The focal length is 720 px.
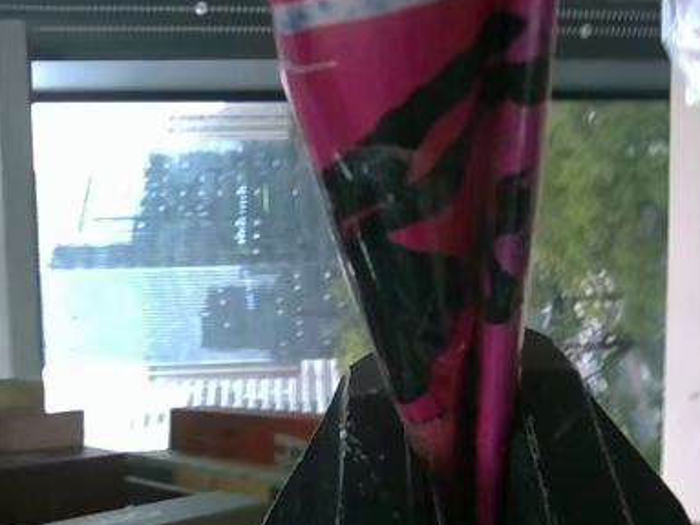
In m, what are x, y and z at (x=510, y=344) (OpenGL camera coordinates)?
(0.014, -0.007, -0.062)

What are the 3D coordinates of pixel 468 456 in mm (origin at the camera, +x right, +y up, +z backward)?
(11, -18, -64)

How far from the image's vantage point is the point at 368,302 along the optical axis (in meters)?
0.061

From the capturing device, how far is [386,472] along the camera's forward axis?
60 millimetres

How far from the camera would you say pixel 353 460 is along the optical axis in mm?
62

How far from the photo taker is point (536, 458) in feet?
0.202

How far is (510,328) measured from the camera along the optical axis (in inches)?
2.42

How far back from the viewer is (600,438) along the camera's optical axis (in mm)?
64

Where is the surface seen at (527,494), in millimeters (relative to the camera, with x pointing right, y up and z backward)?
(15, -20, -59)

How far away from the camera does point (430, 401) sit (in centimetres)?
6.2

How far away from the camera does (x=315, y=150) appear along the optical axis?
0.062 m

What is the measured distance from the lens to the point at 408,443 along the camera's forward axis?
63 millimetres
